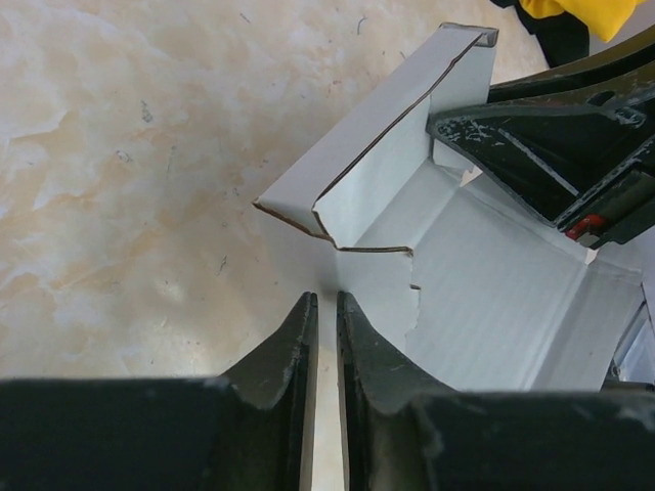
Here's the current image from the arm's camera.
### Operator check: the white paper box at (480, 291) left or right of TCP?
Right

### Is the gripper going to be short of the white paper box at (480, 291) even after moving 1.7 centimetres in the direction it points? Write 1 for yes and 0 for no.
1

